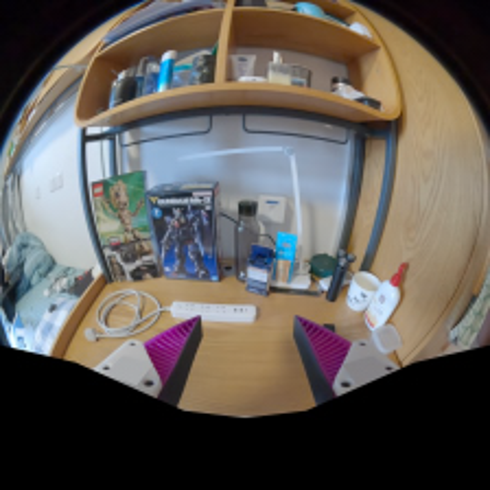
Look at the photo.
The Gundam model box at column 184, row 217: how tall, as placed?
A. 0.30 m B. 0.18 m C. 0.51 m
A. 0.30 m
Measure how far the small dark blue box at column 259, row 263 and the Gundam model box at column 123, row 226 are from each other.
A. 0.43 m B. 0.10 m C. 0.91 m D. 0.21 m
A. 0.43 m
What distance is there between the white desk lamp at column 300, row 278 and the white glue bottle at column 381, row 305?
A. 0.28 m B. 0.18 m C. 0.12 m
A. 0.28 m
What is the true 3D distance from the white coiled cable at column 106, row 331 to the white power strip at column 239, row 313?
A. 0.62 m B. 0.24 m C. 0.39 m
C. 0.39 m
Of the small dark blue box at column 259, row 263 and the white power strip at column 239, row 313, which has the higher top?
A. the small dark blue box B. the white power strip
A. the small dark blue box
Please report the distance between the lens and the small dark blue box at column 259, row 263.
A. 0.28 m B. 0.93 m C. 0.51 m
C. 0.51 m
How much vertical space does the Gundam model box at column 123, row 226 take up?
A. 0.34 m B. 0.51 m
A. 0.34 m
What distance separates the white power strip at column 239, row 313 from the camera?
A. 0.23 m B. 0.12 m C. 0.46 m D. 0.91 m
C. 0.46 m
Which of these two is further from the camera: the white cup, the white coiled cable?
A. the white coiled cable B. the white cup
B. the white cup
